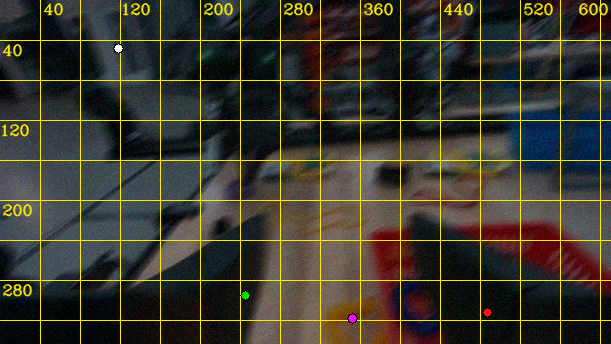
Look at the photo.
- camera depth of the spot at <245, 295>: 8cm.
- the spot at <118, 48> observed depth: 464cm.
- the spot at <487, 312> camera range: 7cm.
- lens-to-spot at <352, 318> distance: 26cm.
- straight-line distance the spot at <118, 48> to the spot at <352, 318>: 563cm.
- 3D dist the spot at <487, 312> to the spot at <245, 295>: 6cm.
